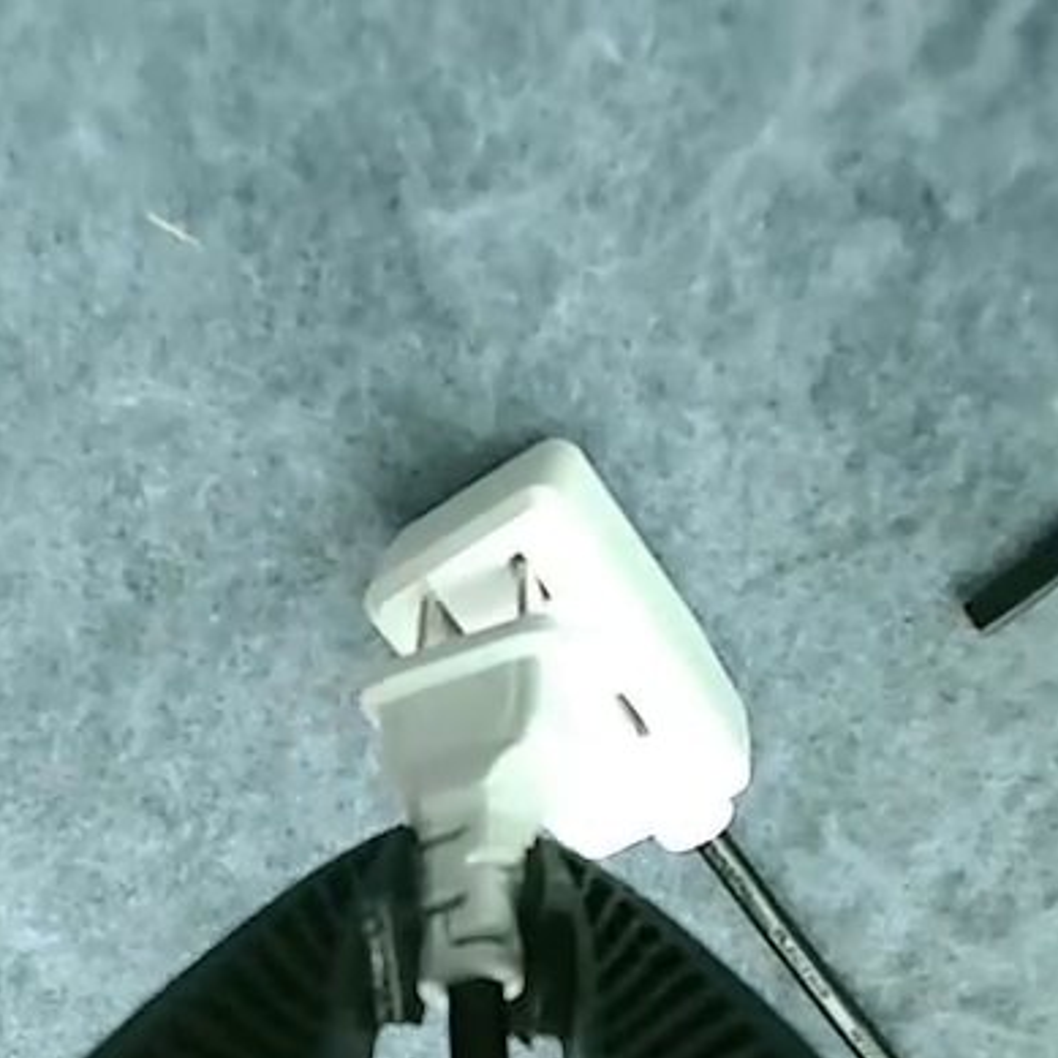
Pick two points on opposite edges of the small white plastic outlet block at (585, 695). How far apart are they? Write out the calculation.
Physical span ≈ 5.5 cm
Edge pixels: (451, 497), (687, 846)
Span in the image = sqrt((687 - 451)^2 + (846 - 497)^2) = 421 px
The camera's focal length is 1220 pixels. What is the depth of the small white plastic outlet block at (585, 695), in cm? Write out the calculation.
Depth = focal length * physical span / span in the image = 1220 * 5.5 / 421 = 15.9 cm
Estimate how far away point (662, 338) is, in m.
0.148
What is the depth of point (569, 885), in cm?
11.4
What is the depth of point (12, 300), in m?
0.157
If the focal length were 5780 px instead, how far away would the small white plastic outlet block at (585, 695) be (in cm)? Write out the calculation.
Depth = focal length * physical span / span in the image = 5780 * 5.5 / 421 = 75.5 cm
